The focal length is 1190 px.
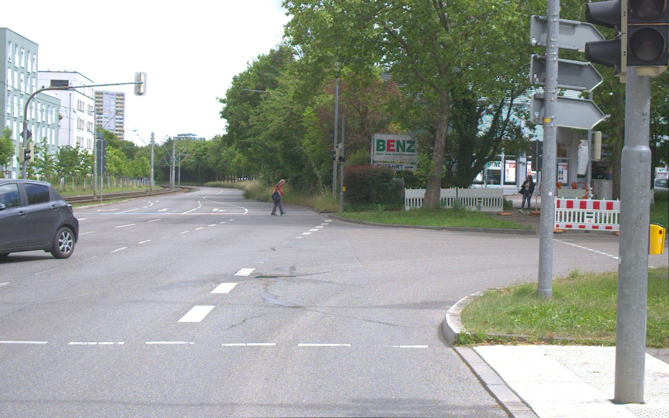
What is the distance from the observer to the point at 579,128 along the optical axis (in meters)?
14.4

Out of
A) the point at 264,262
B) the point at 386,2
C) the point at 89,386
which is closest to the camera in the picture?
the point at 89,386

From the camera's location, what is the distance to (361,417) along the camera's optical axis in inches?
313

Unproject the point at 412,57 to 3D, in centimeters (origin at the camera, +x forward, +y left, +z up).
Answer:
(4589, -307, 562)

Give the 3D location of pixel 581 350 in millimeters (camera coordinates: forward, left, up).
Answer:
(10849, -2266, -1319)

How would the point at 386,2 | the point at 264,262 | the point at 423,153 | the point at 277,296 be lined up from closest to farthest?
the point at 277,296
the point at 264,262
the point at 386,2
the point at 423,153

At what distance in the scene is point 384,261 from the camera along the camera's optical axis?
2281cm

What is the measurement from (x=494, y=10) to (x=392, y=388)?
32.2 meters

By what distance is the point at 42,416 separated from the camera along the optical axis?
308 inches

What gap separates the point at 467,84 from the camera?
49393mm

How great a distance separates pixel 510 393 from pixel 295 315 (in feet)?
17.0

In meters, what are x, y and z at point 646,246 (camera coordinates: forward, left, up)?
(30.21, -7.95, -1.05)

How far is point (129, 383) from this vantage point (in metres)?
9.08

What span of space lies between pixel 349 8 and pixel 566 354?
31.7 metres

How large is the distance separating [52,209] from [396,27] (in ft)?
76.5

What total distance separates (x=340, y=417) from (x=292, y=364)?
2302 millimetres

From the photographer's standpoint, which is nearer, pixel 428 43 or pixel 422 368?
pixel 422 368

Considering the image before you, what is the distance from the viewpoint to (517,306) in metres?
13.2

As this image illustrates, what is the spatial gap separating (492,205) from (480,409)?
40.7 meters

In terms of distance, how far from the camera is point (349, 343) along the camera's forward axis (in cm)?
1139

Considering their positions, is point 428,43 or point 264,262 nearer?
point 264,262

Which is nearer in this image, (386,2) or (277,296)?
(277,296)

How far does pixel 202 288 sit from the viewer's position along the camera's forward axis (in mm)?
16234
